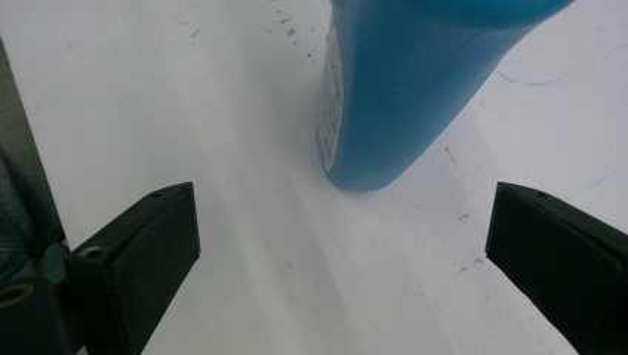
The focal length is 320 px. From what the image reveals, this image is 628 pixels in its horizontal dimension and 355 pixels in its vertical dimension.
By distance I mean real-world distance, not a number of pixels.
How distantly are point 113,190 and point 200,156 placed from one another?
0.057 metres

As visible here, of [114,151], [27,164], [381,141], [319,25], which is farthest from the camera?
[27,164]

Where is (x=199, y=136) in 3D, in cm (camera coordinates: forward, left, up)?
(20.8, 7.4, 2.6)

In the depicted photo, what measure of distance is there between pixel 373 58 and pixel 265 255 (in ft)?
0.445

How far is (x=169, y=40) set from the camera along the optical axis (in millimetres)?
224

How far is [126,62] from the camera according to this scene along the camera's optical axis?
8.64 inches

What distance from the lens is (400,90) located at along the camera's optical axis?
0.099 m

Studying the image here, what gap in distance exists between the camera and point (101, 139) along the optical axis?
0.677 feet

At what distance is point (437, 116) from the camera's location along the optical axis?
0.375ft

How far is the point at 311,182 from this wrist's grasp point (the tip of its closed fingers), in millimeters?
91

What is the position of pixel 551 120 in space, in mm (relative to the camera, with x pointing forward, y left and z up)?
(217, -161, 38)

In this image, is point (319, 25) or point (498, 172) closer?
point (498, 172)

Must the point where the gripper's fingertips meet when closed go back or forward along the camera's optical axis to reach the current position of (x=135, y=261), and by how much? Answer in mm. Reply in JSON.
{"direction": "back", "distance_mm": 46}

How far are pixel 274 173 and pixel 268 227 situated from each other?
3.3 centimetres

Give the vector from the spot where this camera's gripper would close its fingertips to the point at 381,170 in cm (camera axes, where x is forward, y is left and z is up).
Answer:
(4.9, -2.5, 1.0)

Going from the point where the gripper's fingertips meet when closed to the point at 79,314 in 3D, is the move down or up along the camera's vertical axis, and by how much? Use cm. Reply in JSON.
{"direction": "down", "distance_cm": 1.9}

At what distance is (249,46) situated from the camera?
22.4cm

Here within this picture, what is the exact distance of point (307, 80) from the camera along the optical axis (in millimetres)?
219

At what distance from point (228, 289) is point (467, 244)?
0.145 m

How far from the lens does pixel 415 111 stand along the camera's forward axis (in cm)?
10.9

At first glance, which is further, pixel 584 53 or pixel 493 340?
pixel 584 53

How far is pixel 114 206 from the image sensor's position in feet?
0.644

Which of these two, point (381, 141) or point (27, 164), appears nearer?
point (381, 141)

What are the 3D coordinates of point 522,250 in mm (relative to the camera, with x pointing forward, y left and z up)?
(84, -55, -19)

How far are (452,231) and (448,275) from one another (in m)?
0.027

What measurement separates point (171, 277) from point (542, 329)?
208 millimetres

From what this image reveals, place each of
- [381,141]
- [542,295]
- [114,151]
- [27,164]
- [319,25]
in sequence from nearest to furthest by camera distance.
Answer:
[542,295]
[381,141]
[114,151]
[319,25]
[27,164]
